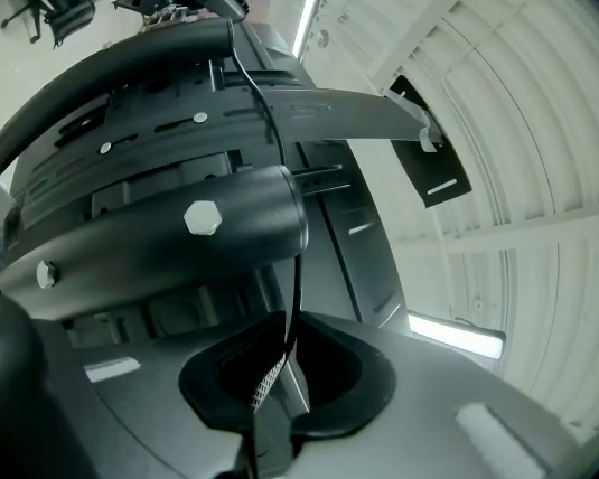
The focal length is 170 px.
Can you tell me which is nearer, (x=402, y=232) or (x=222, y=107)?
(x=222, y=107)

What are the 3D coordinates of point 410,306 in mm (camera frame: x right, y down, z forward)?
(1231, 746, 1653)

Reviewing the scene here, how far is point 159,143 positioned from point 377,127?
21.5 cm

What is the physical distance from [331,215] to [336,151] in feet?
0.424

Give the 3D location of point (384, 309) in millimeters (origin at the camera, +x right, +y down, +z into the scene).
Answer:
(139, 115, 253)

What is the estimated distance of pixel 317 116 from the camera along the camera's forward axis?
0.447ft

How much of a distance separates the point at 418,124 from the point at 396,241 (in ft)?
6.067

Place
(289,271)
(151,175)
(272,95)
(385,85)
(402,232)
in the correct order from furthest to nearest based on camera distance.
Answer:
(402,232) → (385,85) → (289,271) → (272,95) → (151,175)

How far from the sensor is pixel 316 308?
0.204m

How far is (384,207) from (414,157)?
1.682 metres

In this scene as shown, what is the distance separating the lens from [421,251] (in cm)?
134.4

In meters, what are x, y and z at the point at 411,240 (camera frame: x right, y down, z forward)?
(1.133, 0.016, 1.555)

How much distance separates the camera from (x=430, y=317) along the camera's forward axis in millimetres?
1121

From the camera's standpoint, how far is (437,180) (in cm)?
26.3

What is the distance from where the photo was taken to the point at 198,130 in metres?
0.105

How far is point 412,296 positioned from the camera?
5.226 ft

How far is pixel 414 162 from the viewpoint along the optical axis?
293 mm

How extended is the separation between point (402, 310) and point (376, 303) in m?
0.078

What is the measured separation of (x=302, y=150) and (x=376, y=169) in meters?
1.805

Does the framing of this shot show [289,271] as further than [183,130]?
Yes

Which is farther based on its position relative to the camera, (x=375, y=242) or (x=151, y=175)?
(x=375, y=242)

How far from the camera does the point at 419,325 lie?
1.184m

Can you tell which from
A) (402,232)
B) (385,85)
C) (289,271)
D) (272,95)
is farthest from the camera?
(402,232)
